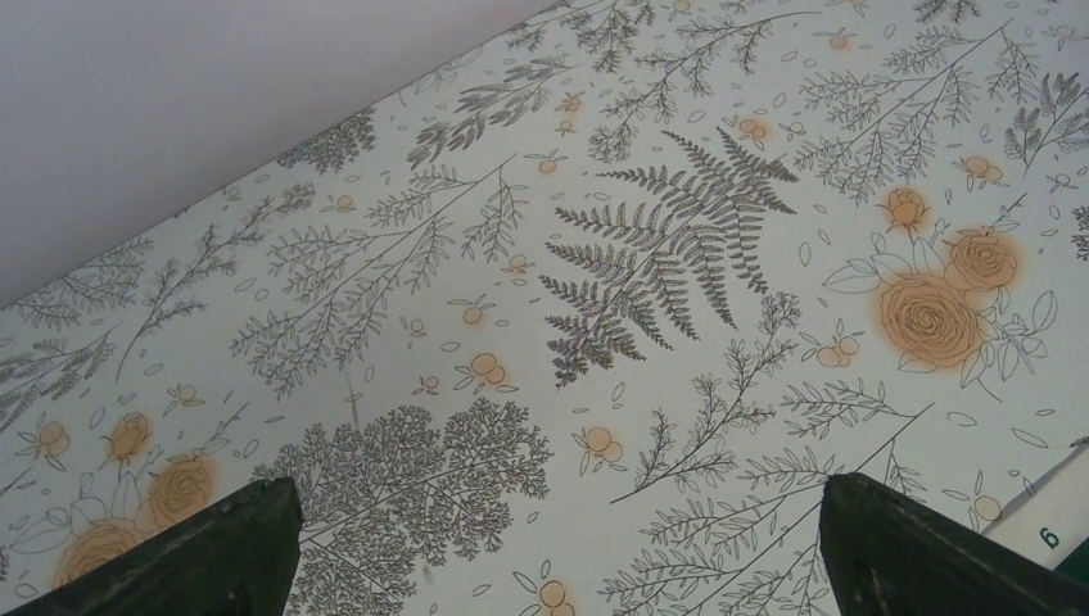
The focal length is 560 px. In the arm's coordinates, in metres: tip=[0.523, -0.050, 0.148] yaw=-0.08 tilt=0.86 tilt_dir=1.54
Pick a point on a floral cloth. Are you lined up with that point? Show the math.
Floral cloth: at (659, 276)
Where the gripper would land, going straight down: (582, 534)
Offset right in the picture ≈ 0.039 m
Offset up in the picture ≈ 0.110 m
Picture right, in the arm's axes = (cos(yaw), sin(yaw)) = (cos(-0.08), sin(-0.08)) = (0.997, -0.080)
Picture up, in the arm's axes = (-sin(yaw), cos(yaw)) = (0.080, 0.997)
Move = offset right × picture right + offset up × picture up = 0.039 × (0.997, -0.080) + 0.110 × (0.080, 0.997) = (0.048, 0.107) m
New position = tip + move = (0.523, -0.050) + (0.048, 0.107) = (0.571, 0.057) m
Distance to move = √(0.048² + 0.107²) = 0.117 m
Lined up (within 0.02 m)? 0.117 ≥ 0.02, so no
